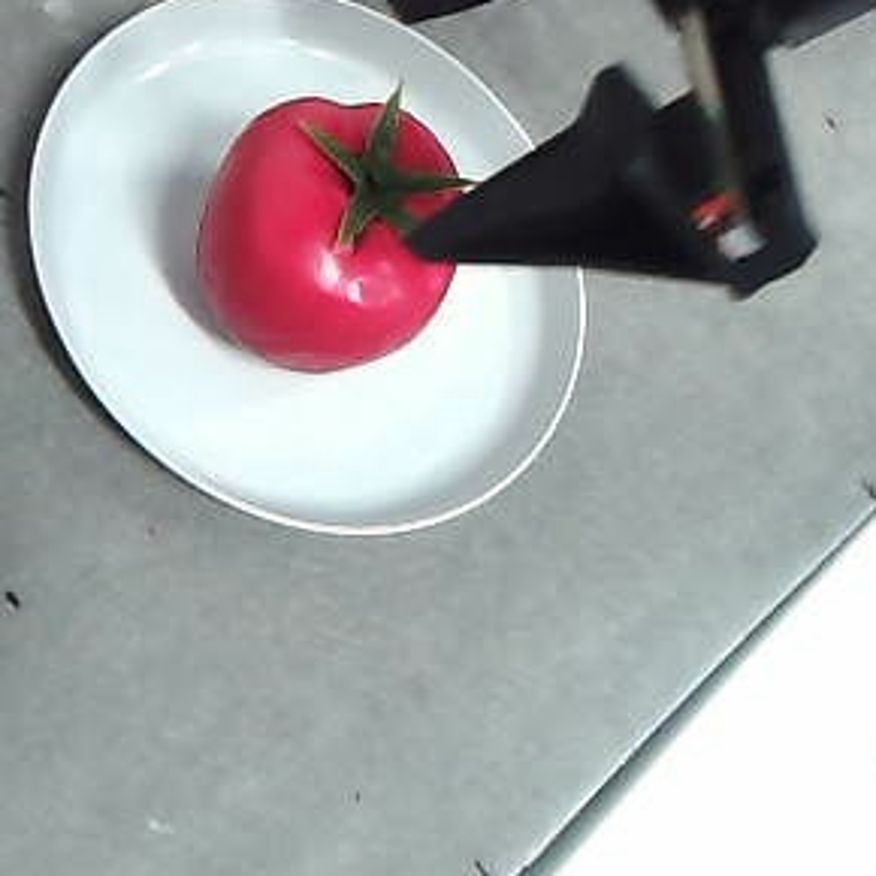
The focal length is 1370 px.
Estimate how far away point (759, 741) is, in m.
0.47
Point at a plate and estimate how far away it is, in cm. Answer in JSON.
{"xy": [176, 379], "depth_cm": 41.3}
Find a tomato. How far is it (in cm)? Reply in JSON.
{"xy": [318, 237], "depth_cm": 38.0}
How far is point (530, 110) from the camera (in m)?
0.51
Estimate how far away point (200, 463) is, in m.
0.41
